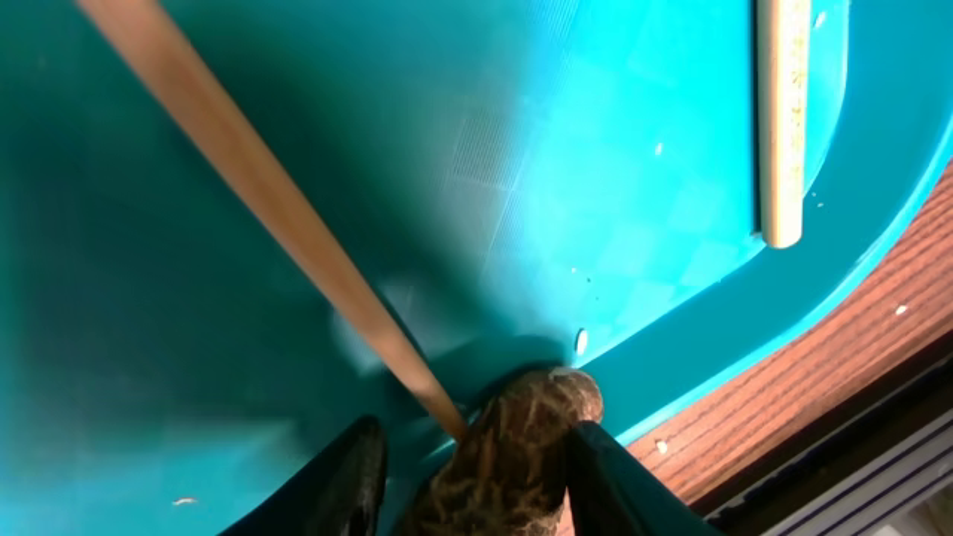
<question>In the end effector's frame, what displacement reaches the teal tray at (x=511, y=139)? Round it.</question>
<answer>Go 0.01 metres to the right, 0.06 metres up and 0.01 metres forward.</answer>
